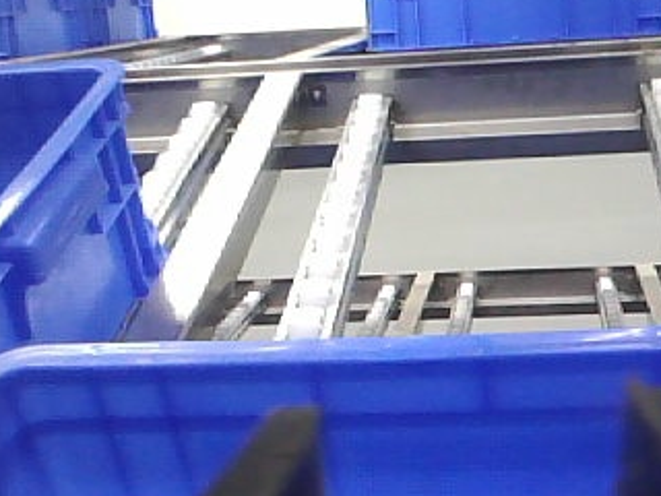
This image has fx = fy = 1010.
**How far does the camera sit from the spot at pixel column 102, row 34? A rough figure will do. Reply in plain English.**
The distance from the camera to the spot at pixel column 102, row 34 is 67 inches.

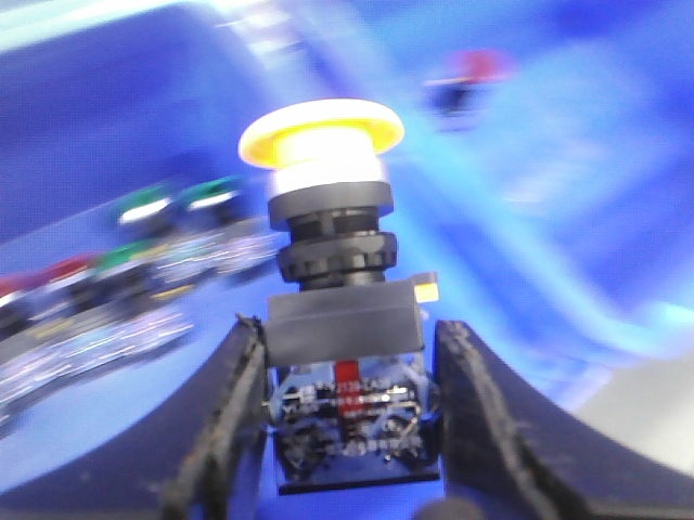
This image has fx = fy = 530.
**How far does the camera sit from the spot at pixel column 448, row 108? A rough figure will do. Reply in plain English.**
The distance from the camera to the spot at pixel column 448, row 108 is 21 inches.

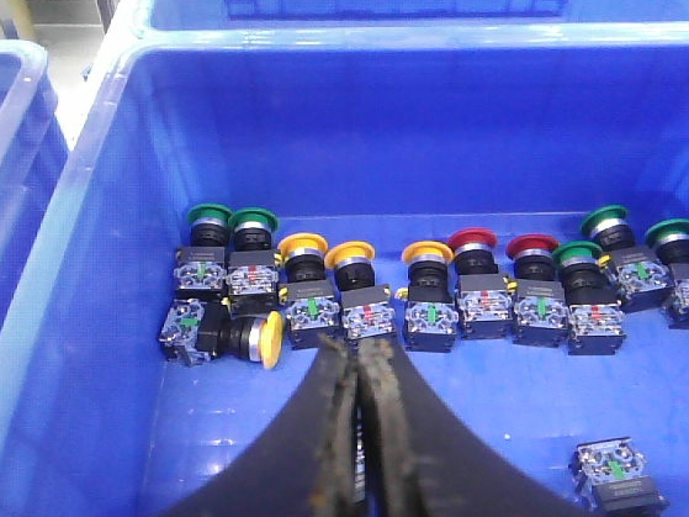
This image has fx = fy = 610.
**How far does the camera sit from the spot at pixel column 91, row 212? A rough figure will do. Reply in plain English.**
The distance from the camera to the spot at pixel column 91, row 212 is 12 inches.

